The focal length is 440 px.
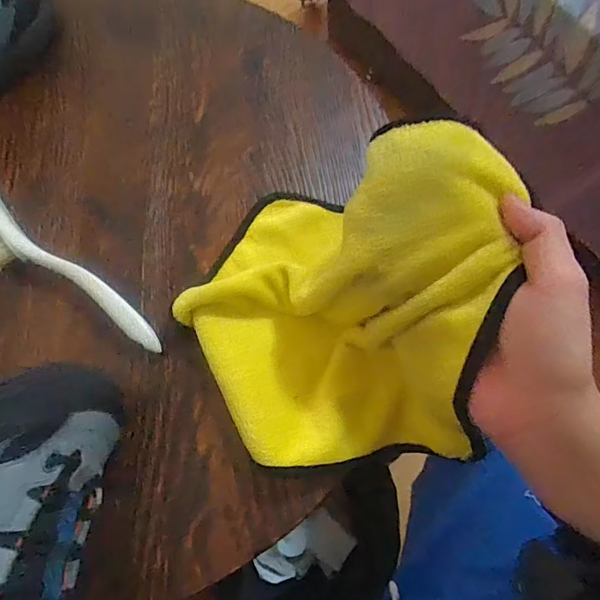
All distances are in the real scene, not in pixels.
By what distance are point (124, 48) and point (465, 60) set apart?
0.68 meters

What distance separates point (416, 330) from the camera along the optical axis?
0.27 metres

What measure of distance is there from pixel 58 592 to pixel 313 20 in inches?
53.94

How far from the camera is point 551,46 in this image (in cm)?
71.6

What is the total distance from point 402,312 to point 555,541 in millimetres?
152

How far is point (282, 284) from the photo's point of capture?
1.104 feet

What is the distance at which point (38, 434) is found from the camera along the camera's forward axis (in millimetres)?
243

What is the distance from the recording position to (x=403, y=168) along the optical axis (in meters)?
0.25

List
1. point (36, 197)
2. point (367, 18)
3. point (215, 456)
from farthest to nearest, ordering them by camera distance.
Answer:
1. point (367, 18)
2. point (36, 197)
3. point (215, 456)

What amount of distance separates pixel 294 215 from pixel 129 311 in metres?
0.15

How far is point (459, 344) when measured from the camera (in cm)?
25.0

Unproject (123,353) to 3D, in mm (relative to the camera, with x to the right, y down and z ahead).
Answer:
(-138, 42, 347)

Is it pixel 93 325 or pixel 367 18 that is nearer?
pixel 93 325

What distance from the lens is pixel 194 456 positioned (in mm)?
326

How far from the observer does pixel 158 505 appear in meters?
0.31

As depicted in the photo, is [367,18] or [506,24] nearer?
[506,24]

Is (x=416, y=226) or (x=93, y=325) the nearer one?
(x=416, y=226)

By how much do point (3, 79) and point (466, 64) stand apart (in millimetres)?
788

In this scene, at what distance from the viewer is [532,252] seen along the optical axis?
231 mm

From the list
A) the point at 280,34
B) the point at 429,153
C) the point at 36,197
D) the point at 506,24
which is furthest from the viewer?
the point at 506,24

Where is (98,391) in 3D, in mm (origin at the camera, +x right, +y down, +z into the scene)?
(-129, 58, 285)

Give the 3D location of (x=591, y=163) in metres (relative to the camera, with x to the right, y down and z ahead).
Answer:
(0.561, -0.262, 0.855)

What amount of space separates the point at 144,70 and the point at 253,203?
0.18m
